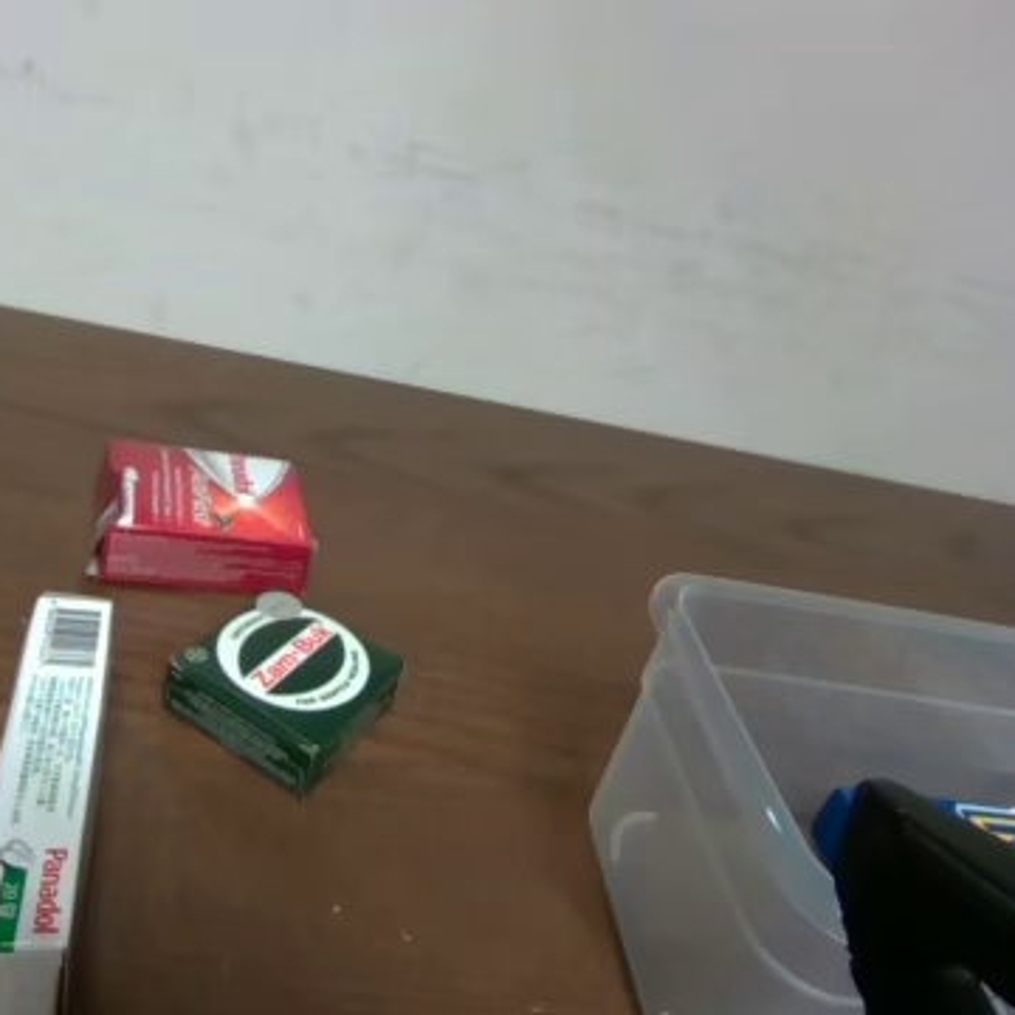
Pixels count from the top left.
With respect to the white Panadol box at (40, 802), the dark green box at (283, 686) is positioned to the right in the frame.
Considering only the image's vertical axis, the way the red box at (201, 508) lies from the dark green box at (283, 686) is up.
the red box at (201, 508) is the destination; in depth from the camera, the white Panadol box at (40, 802) goes farther
